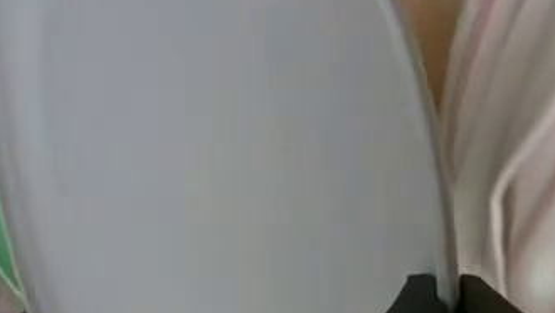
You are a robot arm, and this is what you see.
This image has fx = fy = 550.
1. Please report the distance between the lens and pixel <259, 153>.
That's 6.0 in.
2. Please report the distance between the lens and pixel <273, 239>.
That's 6.0 in.
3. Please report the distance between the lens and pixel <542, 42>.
That's 8.6 in.
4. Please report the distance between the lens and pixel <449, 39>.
That's 10.5 in.
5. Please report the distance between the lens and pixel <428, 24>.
That's 10.7 in.
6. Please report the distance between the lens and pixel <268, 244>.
That's 6.1 in.
